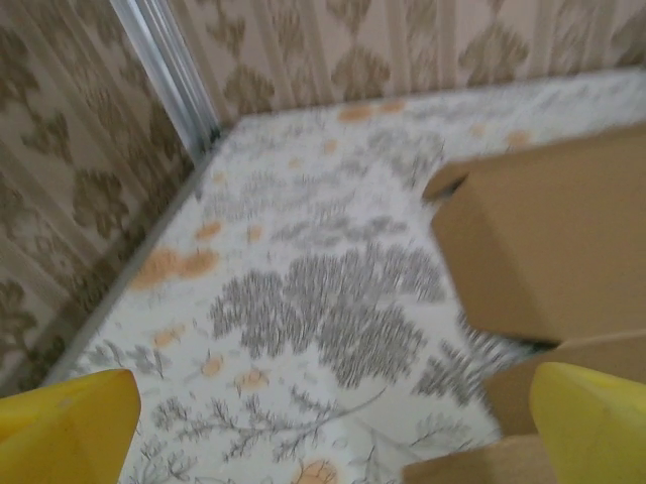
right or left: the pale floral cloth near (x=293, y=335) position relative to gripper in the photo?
left
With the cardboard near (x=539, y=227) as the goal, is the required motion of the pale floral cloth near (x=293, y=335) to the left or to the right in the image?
right
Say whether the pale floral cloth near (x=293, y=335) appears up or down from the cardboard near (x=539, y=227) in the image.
down
